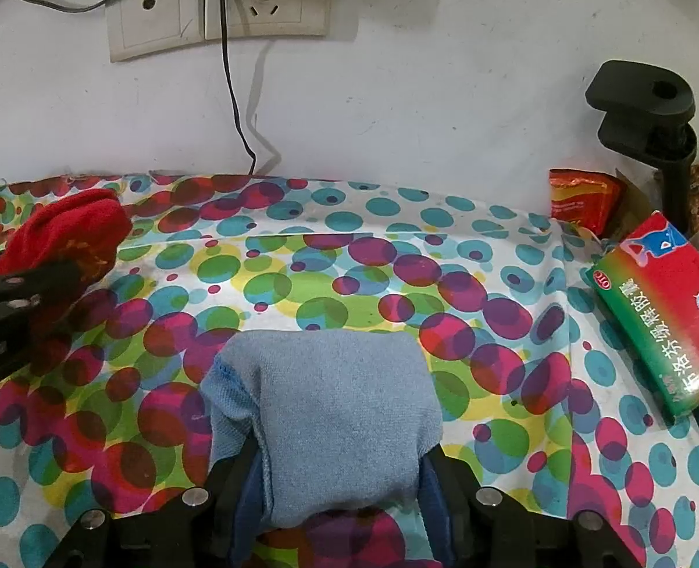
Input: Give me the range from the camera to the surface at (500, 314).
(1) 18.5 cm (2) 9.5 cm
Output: 1
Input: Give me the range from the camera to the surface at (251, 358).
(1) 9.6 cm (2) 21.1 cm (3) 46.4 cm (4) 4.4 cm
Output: 1
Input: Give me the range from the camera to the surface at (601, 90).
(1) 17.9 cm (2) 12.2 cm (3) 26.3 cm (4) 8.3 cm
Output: 1
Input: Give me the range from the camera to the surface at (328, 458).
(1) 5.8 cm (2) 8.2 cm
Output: 2
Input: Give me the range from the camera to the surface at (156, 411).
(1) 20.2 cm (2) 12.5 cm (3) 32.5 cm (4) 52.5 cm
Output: 2
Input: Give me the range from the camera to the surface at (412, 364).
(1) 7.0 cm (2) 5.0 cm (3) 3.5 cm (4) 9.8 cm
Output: 4
